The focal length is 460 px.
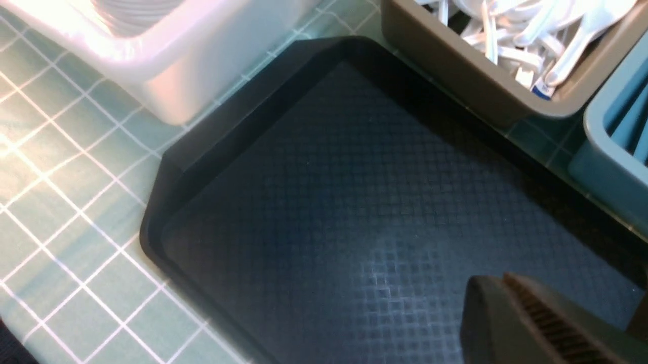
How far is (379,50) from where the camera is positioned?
47.9cm

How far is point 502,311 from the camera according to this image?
9.0 cm

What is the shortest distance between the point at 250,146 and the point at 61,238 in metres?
0.177

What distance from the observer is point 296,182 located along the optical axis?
0.427 meters

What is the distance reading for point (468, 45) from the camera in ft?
1.289

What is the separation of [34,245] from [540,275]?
43.8cm

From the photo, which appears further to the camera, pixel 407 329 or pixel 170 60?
pixel 407 329

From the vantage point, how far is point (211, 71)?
40.5 cm

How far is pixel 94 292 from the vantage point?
1.223 feet

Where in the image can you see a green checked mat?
(61, 167)

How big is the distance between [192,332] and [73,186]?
168 millimetres

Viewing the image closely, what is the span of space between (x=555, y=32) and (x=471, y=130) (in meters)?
0.120

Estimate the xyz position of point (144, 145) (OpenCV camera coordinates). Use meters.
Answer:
(-0.174, -0.042, 0.426)

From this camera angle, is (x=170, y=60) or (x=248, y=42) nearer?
(x=170, y=60)

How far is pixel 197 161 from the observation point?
1.307ft

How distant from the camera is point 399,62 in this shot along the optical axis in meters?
0.475

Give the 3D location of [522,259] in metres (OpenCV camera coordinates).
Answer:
(0.173, 0.063, 0.422)
